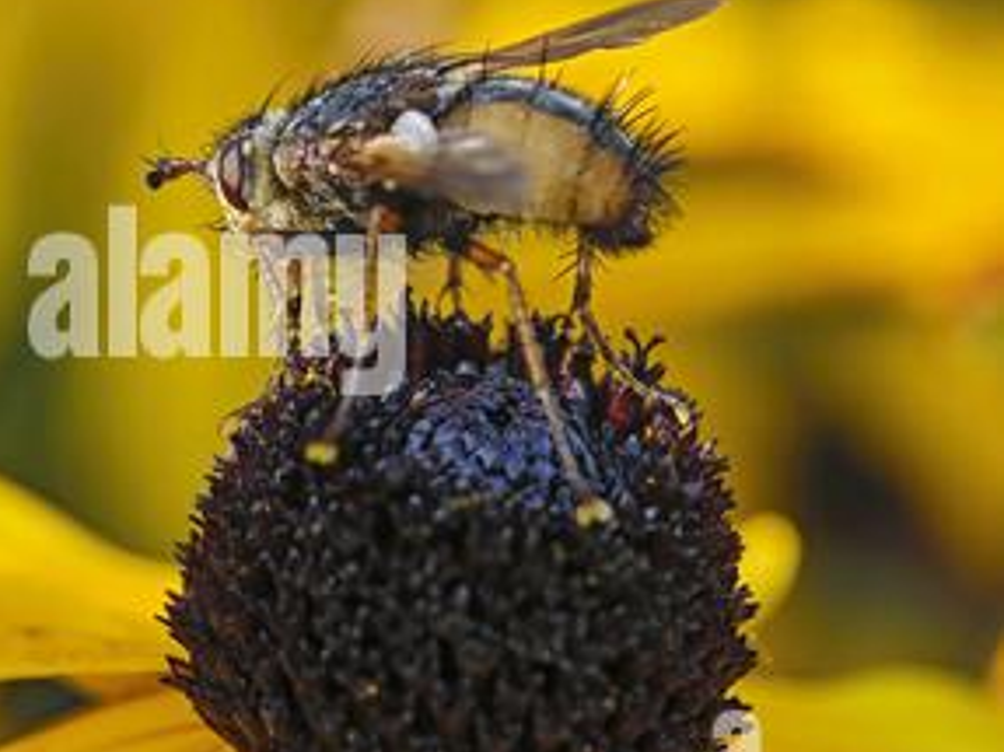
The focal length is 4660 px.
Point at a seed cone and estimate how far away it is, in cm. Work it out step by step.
Pixel: (463, 592)
Opposite edges: (183, 578), (750, 606)
Apparent size = sqrt((750 - 183)**2 + (606 - 578)**2) = 568 px
Actual size ~ 1.4 cm
Distance from the camera = focal length * actual size / apparent size = 4660 * 1.4 / 568 = 11.5 cm
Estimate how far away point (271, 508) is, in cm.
11.3
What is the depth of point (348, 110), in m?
0.114
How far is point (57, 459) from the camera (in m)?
0.138
